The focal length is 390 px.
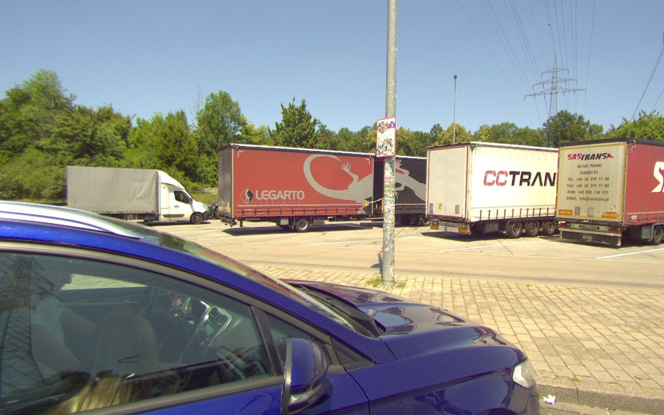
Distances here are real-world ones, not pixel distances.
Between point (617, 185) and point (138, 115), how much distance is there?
1808 inches

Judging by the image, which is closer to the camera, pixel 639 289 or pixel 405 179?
pixel 639 289

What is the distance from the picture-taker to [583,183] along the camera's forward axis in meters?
15.3

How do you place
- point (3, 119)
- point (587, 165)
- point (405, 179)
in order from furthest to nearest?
point (3, 119)
point (405, 179)
point (587, 165)

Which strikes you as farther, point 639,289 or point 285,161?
point 285,161

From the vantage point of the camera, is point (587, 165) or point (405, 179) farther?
point (405, 179)

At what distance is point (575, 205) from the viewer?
15.5m

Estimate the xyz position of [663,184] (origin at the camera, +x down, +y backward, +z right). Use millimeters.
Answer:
(-911, -15829, 13813)

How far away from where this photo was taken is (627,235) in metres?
17.8

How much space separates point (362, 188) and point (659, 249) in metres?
12.7

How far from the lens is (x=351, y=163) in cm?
2045

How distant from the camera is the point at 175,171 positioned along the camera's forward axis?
1297 inches

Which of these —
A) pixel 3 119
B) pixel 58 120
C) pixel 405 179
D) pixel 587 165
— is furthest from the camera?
pixel 58 120

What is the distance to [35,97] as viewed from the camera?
3967cm

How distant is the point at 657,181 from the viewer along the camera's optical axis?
50.8 feet

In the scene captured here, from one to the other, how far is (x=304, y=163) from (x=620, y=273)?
44.5ft

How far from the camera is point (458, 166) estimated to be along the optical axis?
633 inches

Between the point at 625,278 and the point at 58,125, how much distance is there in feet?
145

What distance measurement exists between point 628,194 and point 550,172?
4269 millimetres

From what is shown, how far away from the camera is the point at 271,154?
720 inches

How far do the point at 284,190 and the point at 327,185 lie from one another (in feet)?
7.71

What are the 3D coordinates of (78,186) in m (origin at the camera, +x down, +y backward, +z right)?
(-1.07, -20.63, -13.42)

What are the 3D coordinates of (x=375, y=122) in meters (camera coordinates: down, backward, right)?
(-1.40, -6.64, 0.74)
